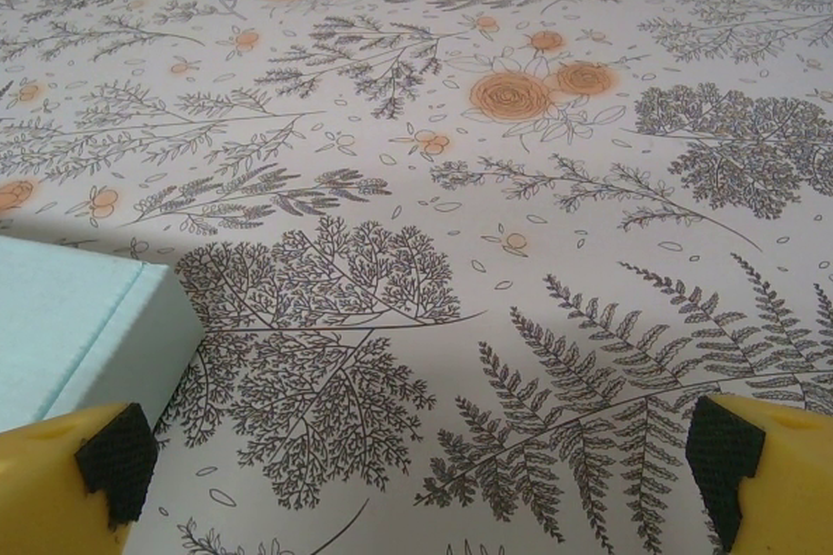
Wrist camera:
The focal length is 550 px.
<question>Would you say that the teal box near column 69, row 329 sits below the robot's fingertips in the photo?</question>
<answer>No</answer>
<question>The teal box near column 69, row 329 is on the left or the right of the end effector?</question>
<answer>Left</answer>
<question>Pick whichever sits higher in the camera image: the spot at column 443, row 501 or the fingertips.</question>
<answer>The fingertips</answer>
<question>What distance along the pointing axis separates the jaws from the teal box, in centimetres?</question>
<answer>4.9 cm</answer>
